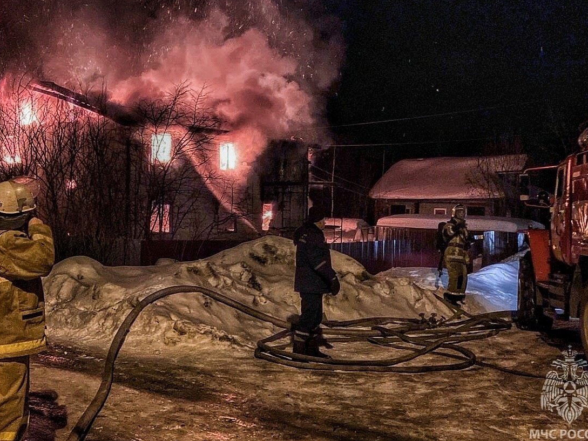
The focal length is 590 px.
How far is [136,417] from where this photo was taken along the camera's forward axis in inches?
188

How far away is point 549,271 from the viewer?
364 inches

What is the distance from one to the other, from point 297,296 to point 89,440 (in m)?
5.58

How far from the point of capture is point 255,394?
18.3 feet

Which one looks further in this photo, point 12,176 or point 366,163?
point 366,163

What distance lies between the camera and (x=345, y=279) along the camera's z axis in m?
10.6

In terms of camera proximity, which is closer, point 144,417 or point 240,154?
point 144,417

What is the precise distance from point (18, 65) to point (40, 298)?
72.3ft

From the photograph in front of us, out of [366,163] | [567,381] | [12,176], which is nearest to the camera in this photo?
[567,381]

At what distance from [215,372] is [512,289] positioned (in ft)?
32.4

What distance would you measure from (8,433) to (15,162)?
12.0 meters

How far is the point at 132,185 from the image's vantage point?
17849 mm

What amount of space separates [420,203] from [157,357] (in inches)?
1308

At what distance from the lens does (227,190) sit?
2567cm

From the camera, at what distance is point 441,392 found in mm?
5808

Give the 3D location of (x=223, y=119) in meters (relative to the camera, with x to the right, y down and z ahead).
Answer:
(-2.83, -4.08, 23.80)

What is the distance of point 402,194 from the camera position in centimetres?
3885

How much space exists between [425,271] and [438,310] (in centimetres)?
457

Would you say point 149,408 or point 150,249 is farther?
point 150,249

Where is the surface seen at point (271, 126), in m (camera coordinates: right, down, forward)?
(-0.92, -3.89, 24.39)

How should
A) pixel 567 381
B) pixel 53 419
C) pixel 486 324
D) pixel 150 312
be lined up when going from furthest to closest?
pixel 486 324 → pixel 150 312 → pixel 567 381 → pixel 53 419

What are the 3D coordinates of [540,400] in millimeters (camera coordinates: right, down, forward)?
(2358, 1718, 5649)

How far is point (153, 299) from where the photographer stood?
24.3 feet
